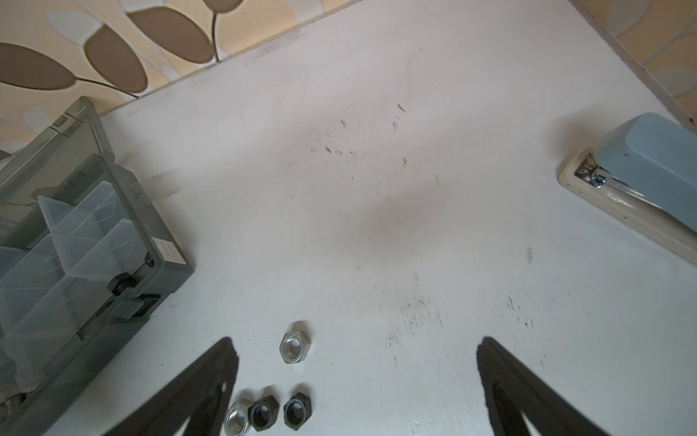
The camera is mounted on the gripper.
Q: Moving forward 8.4 inches along where it's aimed, does the hand stay short of the blue stapler at pixel (641, 170)?
A: No
Q: How far away is the silver nut at pixel (294, 345) from the hand's fingertips? No need to be exact. Say it as you would aloud.
A: Six inches
Q: How do I reposition the tool tip sideways and up or down so it's aimed at the blue stapler at pixel (641, 170)? No need to be exact. Say it as you would aloud.
A: Eight inches to the right; one inch up
